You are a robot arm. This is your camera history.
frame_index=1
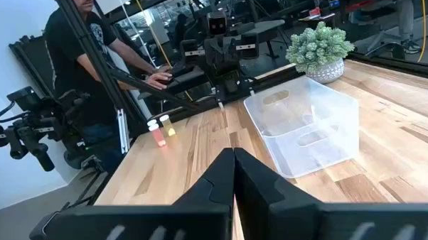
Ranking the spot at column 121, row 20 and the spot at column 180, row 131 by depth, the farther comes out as the spot at column 121, row 20.
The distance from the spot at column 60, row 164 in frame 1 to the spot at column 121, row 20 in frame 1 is 7.3 feet.
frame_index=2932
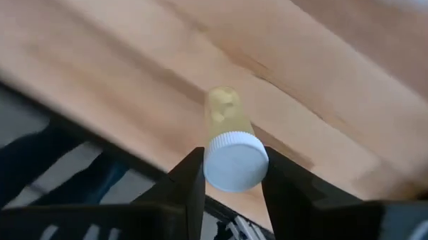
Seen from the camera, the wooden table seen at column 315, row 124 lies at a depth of 0.6 feet.
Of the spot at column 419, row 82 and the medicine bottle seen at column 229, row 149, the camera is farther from the spot at column 419, row 82.
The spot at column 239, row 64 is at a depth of 0.6 feet.
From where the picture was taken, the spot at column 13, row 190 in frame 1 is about 9.2 feet away.
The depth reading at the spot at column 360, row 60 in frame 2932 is 0.5 feet.
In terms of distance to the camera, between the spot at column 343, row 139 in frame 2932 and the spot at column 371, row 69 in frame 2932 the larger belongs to the spot at column 343, row 139 in frame 2932.
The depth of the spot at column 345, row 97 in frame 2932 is 0.6 feet.
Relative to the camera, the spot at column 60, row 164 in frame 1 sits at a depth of 9.1 feet.
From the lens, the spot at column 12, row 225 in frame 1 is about 7.8 feet away.
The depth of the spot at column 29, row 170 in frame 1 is 8.9 feet.
